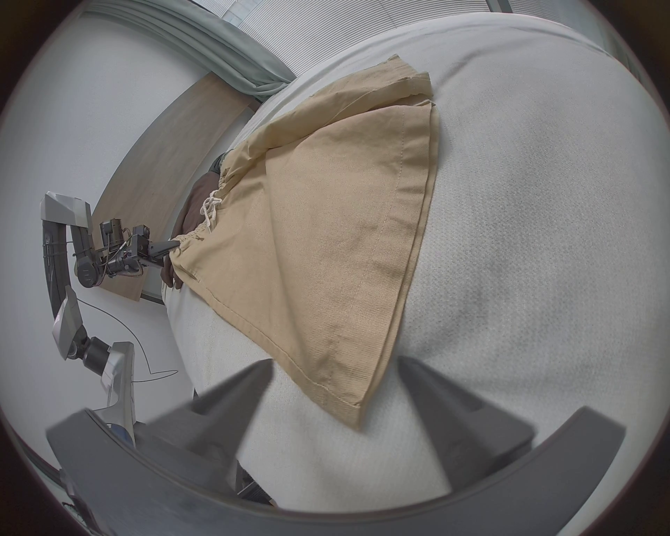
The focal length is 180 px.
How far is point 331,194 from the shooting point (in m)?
0.131

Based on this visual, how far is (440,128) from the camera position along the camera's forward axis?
0.100 meters

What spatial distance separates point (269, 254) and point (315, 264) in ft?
0.229

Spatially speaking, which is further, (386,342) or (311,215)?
(311,215)

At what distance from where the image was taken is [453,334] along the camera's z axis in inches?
2.59

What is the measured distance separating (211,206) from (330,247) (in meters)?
0.352

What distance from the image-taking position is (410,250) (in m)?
0.087

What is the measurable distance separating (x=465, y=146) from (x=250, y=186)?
0.277 metres

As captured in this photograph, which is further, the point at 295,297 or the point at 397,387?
the point at 295,297

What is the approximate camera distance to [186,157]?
28.12 inches

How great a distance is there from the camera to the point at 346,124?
13.8 cm

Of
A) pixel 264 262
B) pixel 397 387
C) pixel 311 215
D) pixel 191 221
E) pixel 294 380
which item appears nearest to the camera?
pixel 397 387

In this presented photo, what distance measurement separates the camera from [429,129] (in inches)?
3.81

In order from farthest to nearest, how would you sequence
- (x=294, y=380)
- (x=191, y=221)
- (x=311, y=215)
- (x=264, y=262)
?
(x=191, y=221)
(x=264, y=262)
(x=311, y=215)
(x=294, y=380)

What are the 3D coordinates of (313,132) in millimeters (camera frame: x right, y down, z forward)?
(-25, -160, 183)

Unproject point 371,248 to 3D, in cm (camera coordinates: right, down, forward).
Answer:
(2.0, -1.1, 9.8)

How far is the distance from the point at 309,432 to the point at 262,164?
317 millimetres

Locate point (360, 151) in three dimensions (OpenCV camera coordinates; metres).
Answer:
(0.022, -0.096, 0.133)

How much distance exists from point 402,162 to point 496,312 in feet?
0.340

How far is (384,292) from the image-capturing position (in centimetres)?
8.6

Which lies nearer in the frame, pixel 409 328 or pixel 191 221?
pixel 409 328

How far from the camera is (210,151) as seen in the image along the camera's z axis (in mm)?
814

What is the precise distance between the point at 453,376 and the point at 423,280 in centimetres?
4.5
